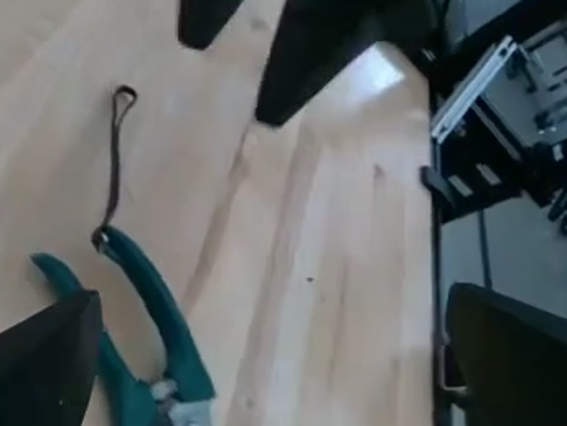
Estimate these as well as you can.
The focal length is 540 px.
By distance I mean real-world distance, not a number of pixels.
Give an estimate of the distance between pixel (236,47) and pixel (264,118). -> 23.6 centimetres
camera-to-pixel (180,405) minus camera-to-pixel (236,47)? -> -18.3 centimetres
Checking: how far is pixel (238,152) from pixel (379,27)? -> 17.9 centimetres
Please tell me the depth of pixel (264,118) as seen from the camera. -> 21.3 centimetres
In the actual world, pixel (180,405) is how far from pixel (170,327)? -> 3.6 centimetres
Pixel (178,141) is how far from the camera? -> 33.5 centimetres
